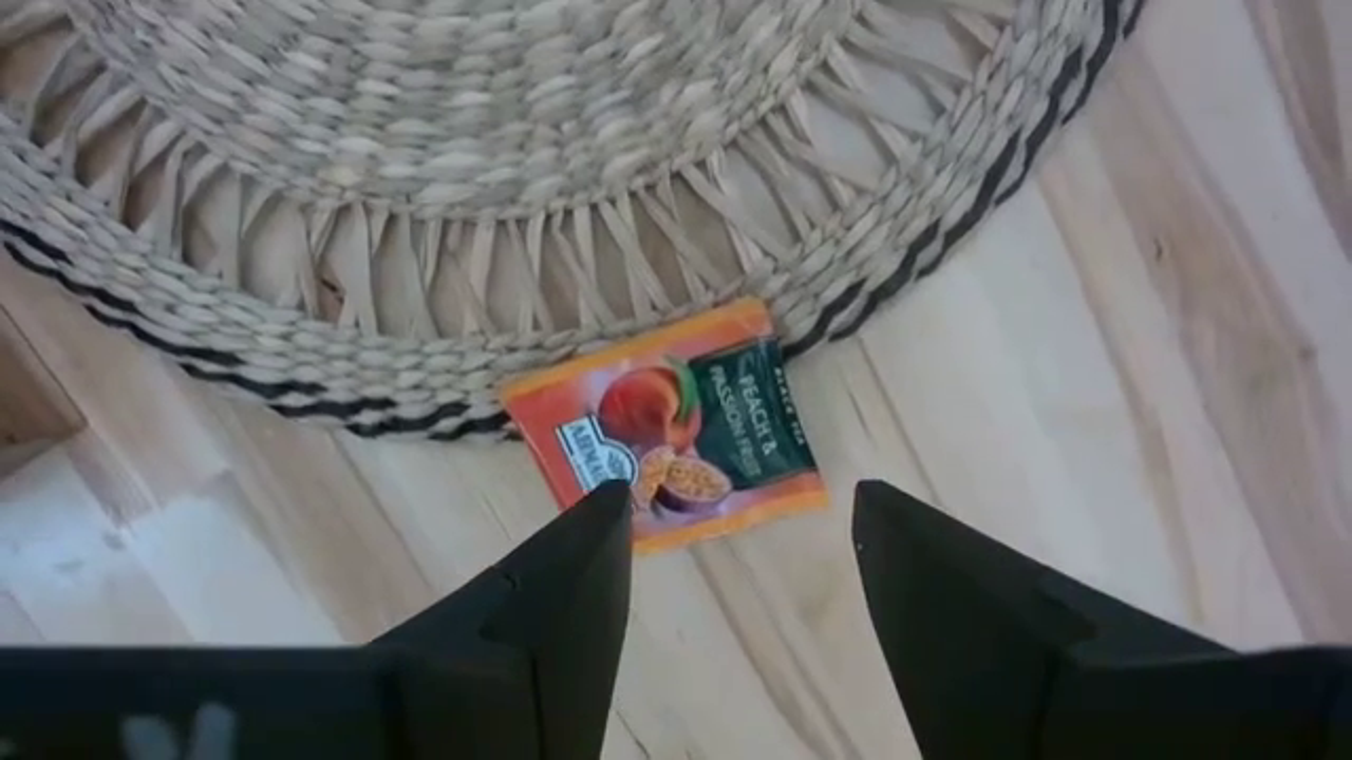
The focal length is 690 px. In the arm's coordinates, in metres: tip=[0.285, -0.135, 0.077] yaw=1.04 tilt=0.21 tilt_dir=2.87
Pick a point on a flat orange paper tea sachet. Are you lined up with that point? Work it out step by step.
Flat orange paper tea sachet: at (672, 431)
Where the gripper would land: (732, 408)
Offset right in the picture: about -0.016 m
Offset up in the picture: about -0.007 m
Picture right, in the arm's axes = (cos(yaw), sin(yaw)) = (cos(1.04), sin(1.04)) = (0.506, 0.862)
Picture up, in the arm's axes = (-sin(yaw), cos(yaw)) = (-0.862, 0.506)
Move = offset right * picture right + offset up * picture up = -0.016 * (0.506, 0.862) + (-0.007) * (-0.862, 0.506) = (-0.002, -0.017) m
Goal = tip + move = (0.285, -0.135) + (-0.002, -0.017) = (0.283, -0.152) m
Distance to move = sqrt((-0.002)^2 + (-0.017)^2) = 0.017 m
Lined up (within 0.02 m)? 0.017 < 0.02, so yes
